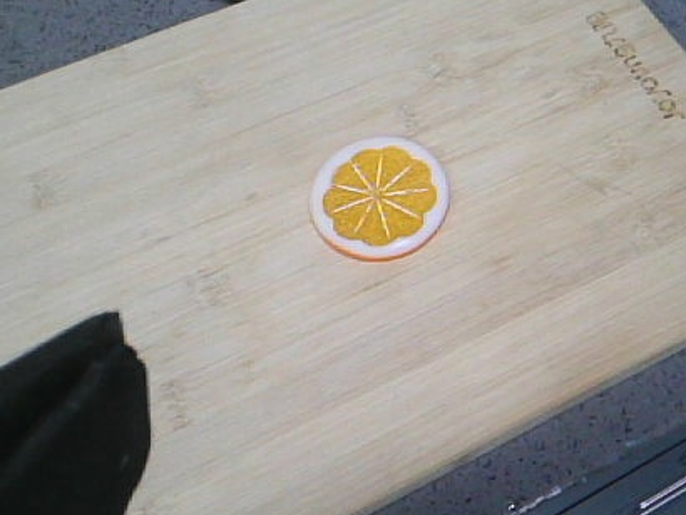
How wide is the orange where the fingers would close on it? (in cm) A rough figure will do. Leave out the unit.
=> 6
